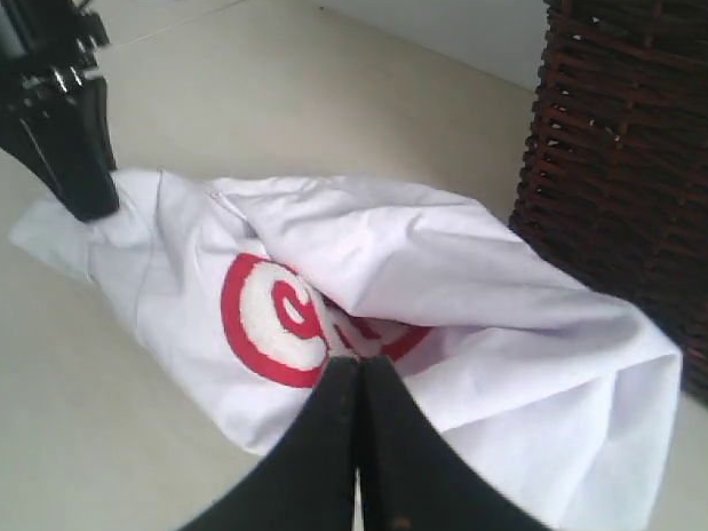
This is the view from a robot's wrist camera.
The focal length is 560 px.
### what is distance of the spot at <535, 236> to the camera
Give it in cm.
The camera sees the spot at <535, 236> at a depth of 41.3 cm.

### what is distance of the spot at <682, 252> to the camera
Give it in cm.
The camera sees the spot at <682, 252> at a depth of 31.5 cm.

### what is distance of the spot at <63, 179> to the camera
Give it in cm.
The camera sees the spot at <63, 179> at a depth of 29.1 cm.

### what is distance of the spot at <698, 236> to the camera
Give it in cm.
The camera sees the spot at <698, 236> at a depth of 30.1 cm.

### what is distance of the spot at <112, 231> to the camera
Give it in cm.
The camera sees the spot at <112, 231> at a depth of 31.4 cm.

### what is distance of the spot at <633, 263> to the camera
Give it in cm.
The camera sees the spot at <633, 263> at a depth of 35.1 cm.

